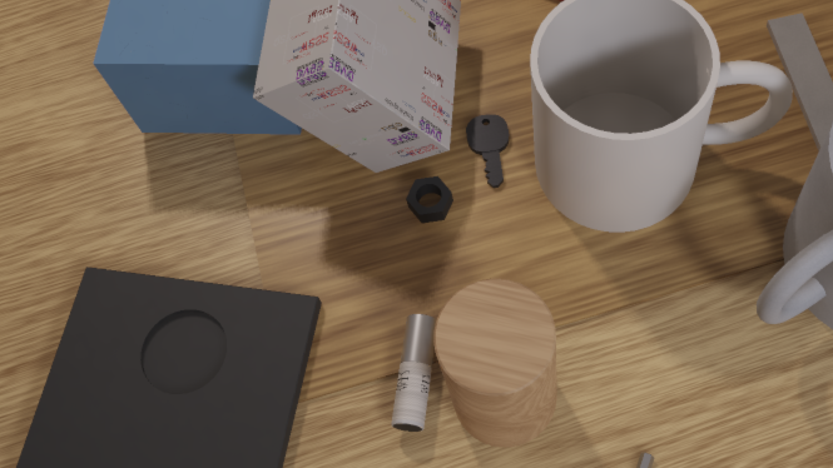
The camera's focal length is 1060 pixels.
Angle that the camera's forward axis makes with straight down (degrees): 25
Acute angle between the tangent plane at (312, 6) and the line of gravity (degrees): 58
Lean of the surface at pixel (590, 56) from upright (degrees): 0
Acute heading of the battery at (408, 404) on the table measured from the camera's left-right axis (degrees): 82
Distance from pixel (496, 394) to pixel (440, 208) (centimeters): 13.4
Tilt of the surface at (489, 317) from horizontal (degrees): 0
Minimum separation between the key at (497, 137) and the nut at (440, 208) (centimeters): 1.9
